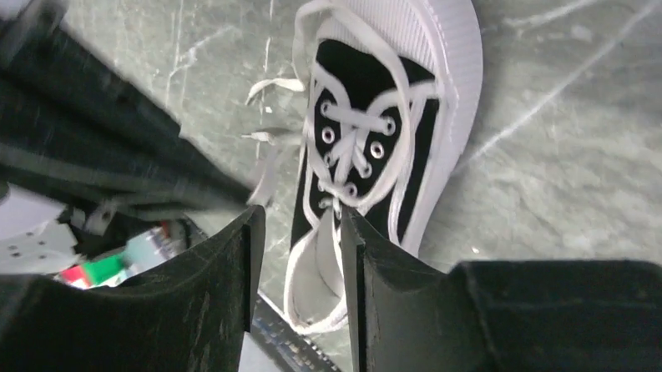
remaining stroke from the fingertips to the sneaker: 81mm
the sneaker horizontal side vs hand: right
